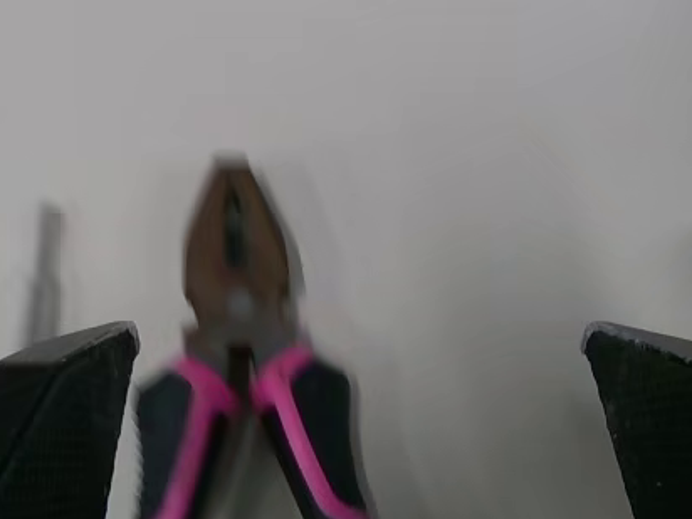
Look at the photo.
From the lens, pixel (62, 259) is about 18.4 centimeters away.
Comparing the thin metal rod at (47, 269) and the pliers at (304, 432), the smaller distance from the camera belongs to the pliers.
Measured from the camera, pixel (207, 266) is 17.1 centimeters away.
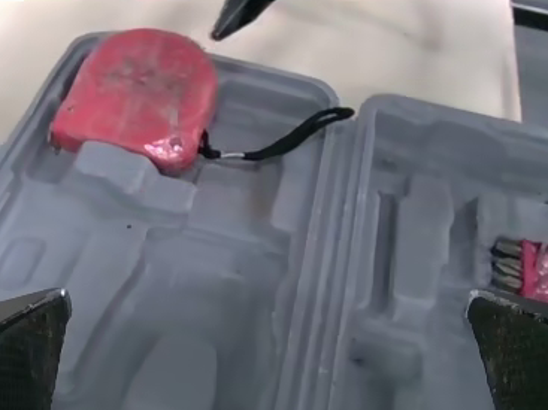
From the lens, pixel (275, 202) is about 22.6 centimeters away.
Comparing the pink tape measure at (138, 88) and pixel (262, 377), the smaller distance from the camera belongs to pixel (262, 377).
Measured from the camera, pixel (6, 79) is 27.1 centimeters away.
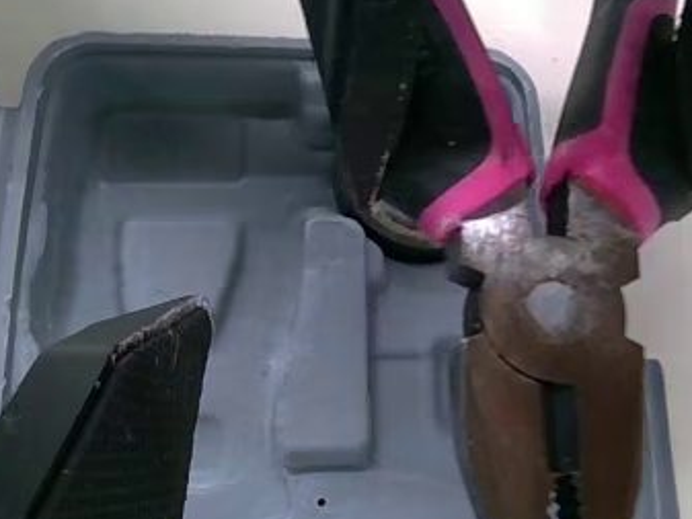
From the lens, the open tool case at (198, 277) is about 18.8 centimeters away.
Comparing pixel (588, 142) and pixel (415, 456), the smaller distance from the camera belongs to pixel (588, 142).
Measured from the camera, pixel (555, 197) is 11.8 centimeters away.
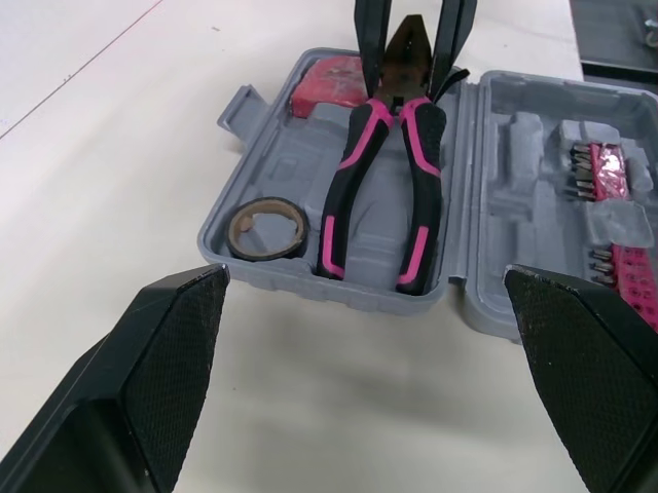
From the lens, the tape roll at (268, 251) is about 20.3 centimeters away.
Comparing pixel (150, 264) and pixel (641, 307), the smaller distance from the camera belongs to pixel (641, 307).
Measured from the camera, pixel (41, 108) is 30.8 centimeters away.
